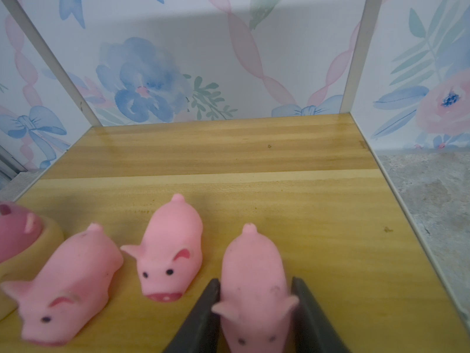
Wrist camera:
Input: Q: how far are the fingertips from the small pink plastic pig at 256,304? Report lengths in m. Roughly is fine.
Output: 0.02
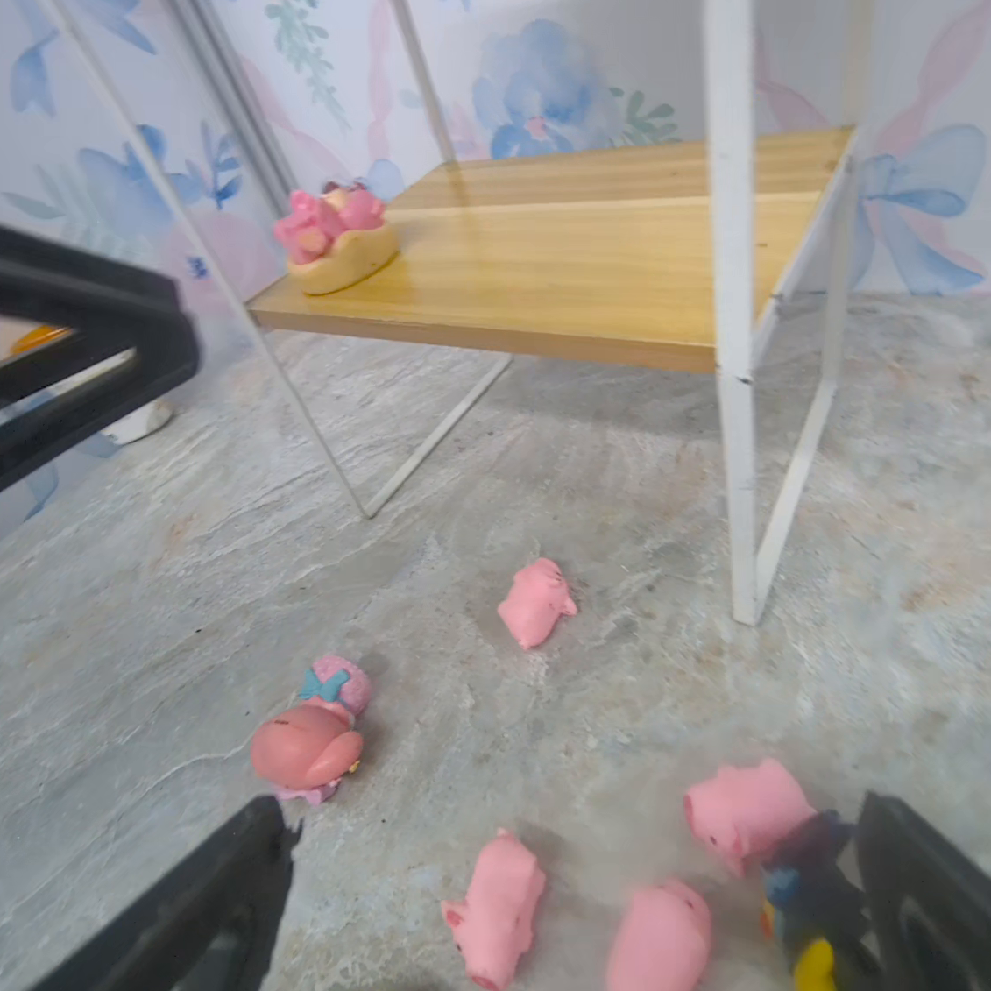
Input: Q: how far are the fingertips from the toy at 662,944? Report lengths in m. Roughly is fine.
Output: 0.15
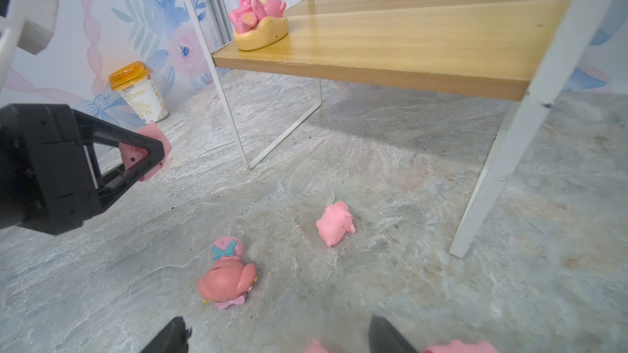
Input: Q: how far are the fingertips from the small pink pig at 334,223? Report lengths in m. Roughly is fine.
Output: 0.17
